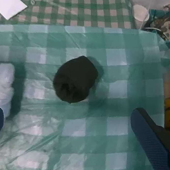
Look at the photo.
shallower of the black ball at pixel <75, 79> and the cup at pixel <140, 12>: the black ball
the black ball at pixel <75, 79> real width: 5.5 cm
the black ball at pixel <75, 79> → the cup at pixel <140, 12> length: 78.8 cm
